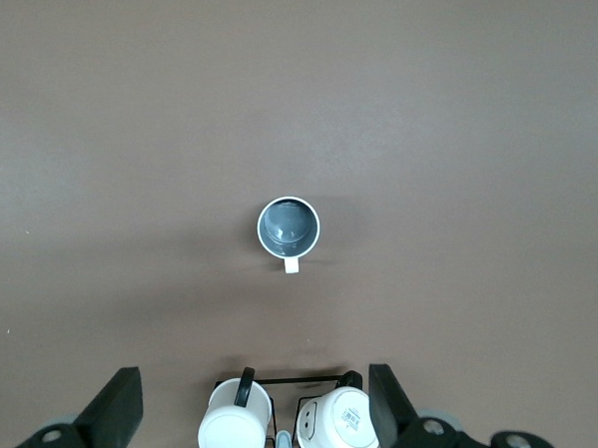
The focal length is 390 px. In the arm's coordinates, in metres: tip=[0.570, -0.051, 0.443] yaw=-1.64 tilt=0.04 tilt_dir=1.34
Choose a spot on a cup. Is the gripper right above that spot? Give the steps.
Cup: pixel (233, 429)
Where the gripper would land: (281, 239)
Offset right in the image ≈ -0.061 m
Offset up in the image ≈ -0.225 m
Image right, in the arm's axes = (cos(yaw), sin(yaw)) = (cos(-1.64), sin(-1.64)) = (-0.069, -0.998)
Image up, in the arm's axes = (-sin(yaw), cos(yaw)) = (0.998, -0.069)
Move = offset right × image right + offset up × image up = -0.061 × (-0.069, -0.998) + (-0.225) × (0.998, -0.069) = (-0.220, 0.076) m
New position = tip + move = (0.570, -0.051) + (-0.220, 0.076) = (0.350, 0.025) m
Length of the move = √((-0.220)² + 0.076²) = 0.233 m
Lined up (within 0.02 m)? 0.233 ≥ 0.02, so no
